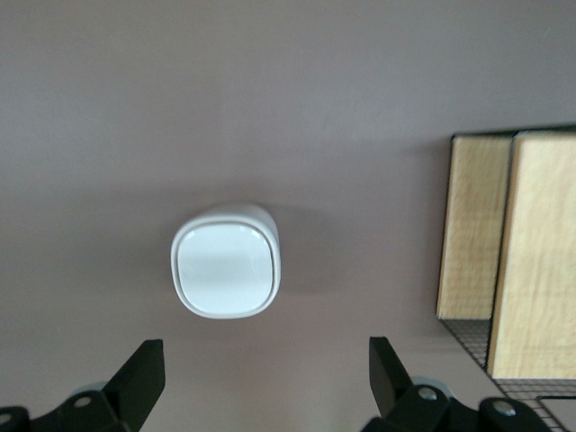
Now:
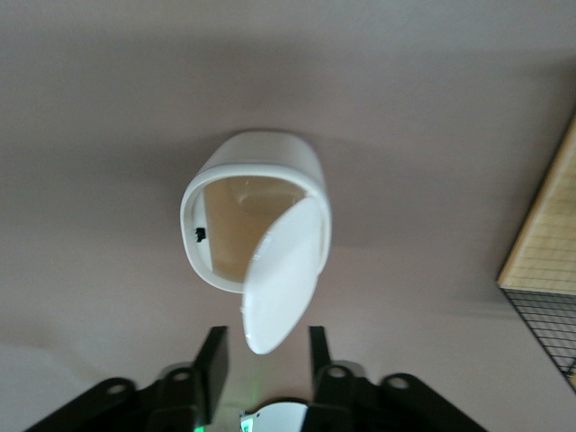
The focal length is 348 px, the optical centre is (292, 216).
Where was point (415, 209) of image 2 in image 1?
[355, 256]
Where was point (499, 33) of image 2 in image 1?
[384, 128]
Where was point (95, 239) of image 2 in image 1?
[97, 304]
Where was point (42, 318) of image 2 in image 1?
[36, 391]
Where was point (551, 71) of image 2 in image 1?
[425, 149]
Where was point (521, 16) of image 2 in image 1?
[395, 118]
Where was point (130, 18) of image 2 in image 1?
[140, 135]
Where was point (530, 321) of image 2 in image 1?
[473, 351]
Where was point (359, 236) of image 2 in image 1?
[315, 283]
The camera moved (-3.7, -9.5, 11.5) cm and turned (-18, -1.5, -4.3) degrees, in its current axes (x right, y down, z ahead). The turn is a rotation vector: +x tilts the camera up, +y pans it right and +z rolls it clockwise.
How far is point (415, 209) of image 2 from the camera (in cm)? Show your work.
Same point in image 1: (355, 256)
Lens distortion: small
Without the rotation = (355, 256) rotated by (18, 1.5, 4.3) degrees = (366, 151)
Shift in y = 151 - 209 = -58 px
Pixels from centre = 151 - 216 = -65 px
Depth = (focal length · move down - pixels from centre · move ahead) / shift = (348 · (-9.5) - (-65) · 11.5) / (-58) = (-3306 - (-747.5)) / (-58) = -2558.5 / (-58) = 44.1 cm
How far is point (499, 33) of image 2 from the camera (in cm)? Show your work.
Same point in image 1: (384, 128)
Lens distortion: small
Without the rotation = (384, 128) rotated by (18, 1.5, 4.3) degrees = (420, 5)
Shift in x = 420 - 499 = -79 px
Pixels from centre = 420 - 292 = 128 px
Depth = (focal length · move right - pixels from centre · move ahead) / shift = (348 · (-3.7) - 128 · 11.5) / (-79) = (-1287.6 - 1472) / (-79) = -2759.6 / (-79) = 34.9 cm
